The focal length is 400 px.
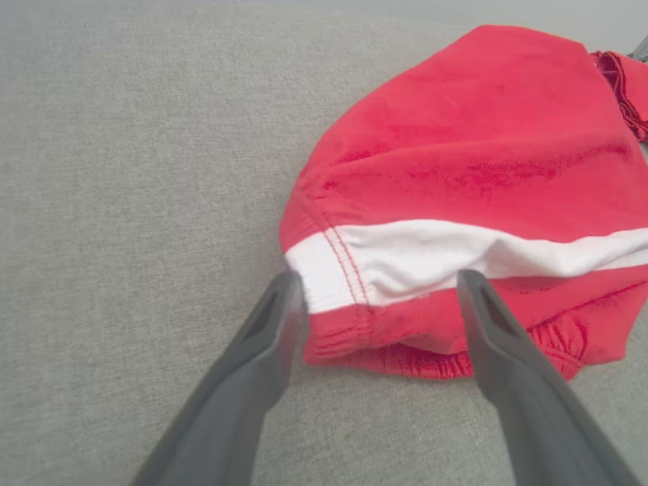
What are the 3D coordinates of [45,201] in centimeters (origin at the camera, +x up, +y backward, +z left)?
(1.8, -19.2, 12.0)

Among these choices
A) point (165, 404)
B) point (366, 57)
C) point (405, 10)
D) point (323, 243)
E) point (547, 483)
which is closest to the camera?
point (547, 483)

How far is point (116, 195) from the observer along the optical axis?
20.1cm

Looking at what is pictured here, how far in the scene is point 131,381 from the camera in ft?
0.517

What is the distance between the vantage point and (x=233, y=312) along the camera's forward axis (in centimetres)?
17.8

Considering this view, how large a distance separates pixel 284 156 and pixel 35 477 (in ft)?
0.569

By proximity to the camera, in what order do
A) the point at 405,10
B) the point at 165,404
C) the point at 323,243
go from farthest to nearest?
the point at 405,10, the point at 165,404, the point at 323,243

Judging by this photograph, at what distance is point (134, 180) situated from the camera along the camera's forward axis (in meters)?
0.207

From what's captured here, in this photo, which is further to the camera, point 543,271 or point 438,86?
point 438,86

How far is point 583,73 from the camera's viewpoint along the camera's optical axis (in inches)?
9.75

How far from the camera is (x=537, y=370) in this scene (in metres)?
0.068

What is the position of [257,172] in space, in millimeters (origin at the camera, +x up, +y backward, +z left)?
(38, -225, 35)

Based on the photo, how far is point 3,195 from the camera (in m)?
0.191

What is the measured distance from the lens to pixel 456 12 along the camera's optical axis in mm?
729

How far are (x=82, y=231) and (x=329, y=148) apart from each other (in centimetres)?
11.1

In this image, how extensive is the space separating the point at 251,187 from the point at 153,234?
0.052 m

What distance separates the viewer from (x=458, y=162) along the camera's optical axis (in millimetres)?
178

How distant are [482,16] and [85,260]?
0.819 meters

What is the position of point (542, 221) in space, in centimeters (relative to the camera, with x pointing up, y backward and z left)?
(1.1, -19.2, -11.1)

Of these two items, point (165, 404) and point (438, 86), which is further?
point (438, 86)

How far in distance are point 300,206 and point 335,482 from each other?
0.345 ft

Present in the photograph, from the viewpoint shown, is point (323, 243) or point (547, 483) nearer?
point (547, 483)
